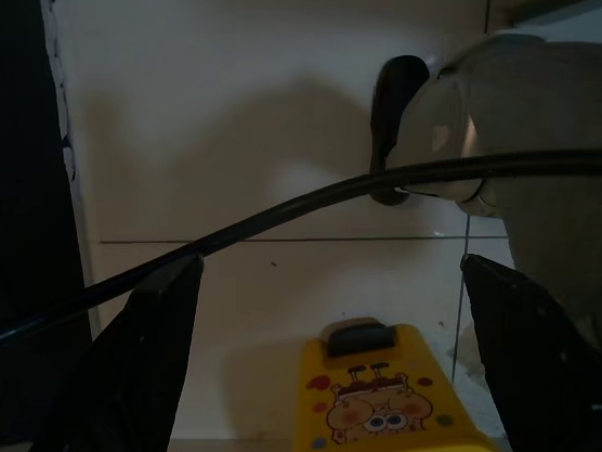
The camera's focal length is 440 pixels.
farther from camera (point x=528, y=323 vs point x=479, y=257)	point x=479, y=257
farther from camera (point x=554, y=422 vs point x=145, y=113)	point x=145, y=113
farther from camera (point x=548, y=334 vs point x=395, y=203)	point x=395, y=203
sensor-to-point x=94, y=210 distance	60.3 centimetres
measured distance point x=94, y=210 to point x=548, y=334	62.4 centimetres
